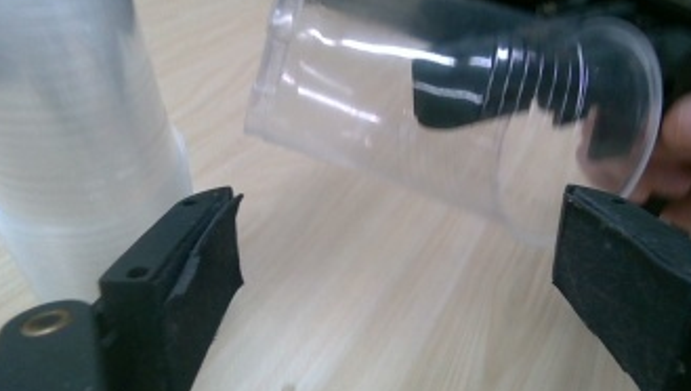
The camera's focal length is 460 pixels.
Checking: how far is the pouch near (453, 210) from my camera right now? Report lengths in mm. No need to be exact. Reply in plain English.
I don't see the pouch anywhere in the frame.

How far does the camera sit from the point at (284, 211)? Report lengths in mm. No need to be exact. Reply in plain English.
The point at (284, 211) sits about 294 mm away.

